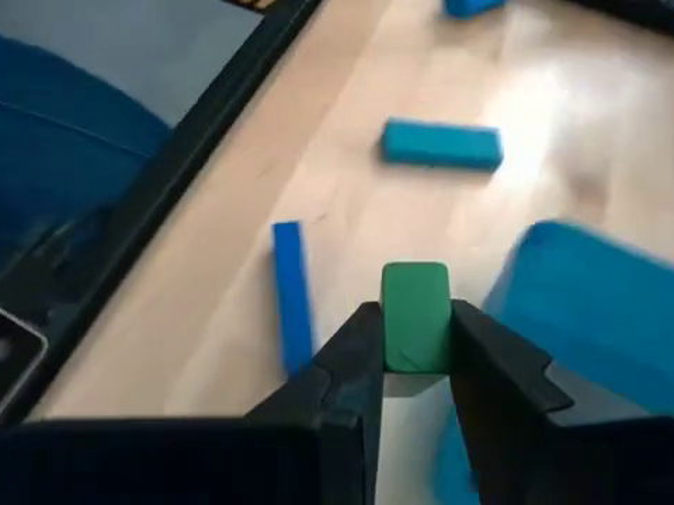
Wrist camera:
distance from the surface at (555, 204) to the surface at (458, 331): 8 in
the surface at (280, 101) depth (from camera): 11 in
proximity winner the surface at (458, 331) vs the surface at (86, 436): The surface at (86, 436)
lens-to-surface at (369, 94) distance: 12 in
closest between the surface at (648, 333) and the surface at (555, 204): The surface at (648, 333)
